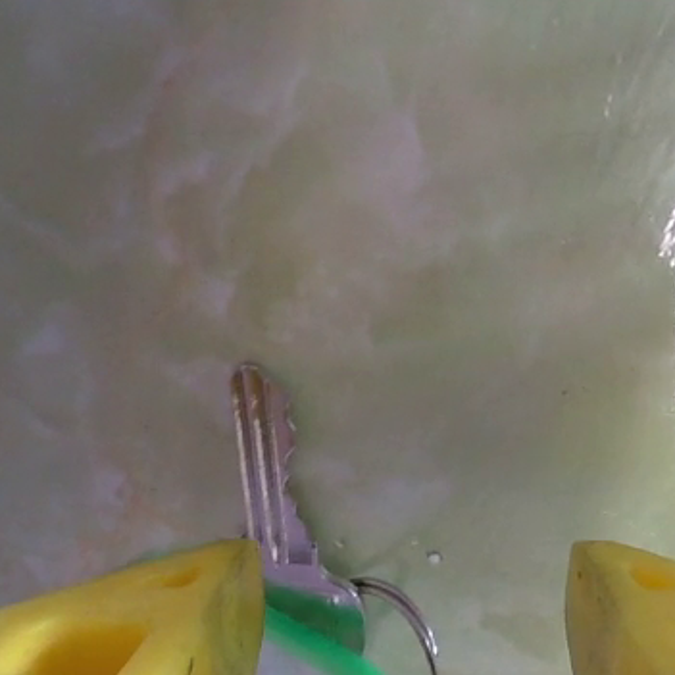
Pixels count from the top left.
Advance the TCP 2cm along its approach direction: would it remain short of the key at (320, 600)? No.
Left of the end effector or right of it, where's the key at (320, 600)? left
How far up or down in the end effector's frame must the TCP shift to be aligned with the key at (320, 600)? Down 2.3cm.
